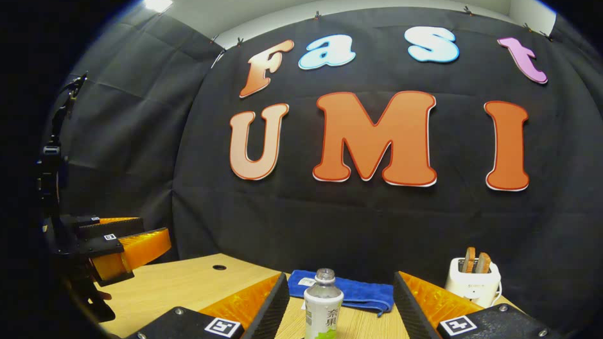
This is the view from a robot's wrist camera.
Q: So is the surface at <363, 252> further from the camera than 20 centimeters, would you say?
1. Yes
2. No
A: 1
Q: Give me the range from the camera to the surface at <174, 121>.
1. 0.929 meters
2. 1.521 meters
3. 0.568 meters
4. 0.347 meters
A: 1
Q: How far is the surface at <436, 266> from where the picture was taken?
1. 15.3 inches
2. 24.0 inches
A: 1
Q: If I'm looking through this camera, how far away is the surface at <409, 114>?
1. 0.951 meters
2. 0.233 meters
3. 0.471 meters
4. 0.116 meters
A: 3
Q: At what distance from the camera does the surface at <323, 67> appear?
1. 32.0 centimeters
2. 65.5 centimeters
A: 2
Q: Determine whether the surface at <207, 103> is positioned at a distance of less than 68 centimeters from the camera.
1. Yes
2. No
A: 2
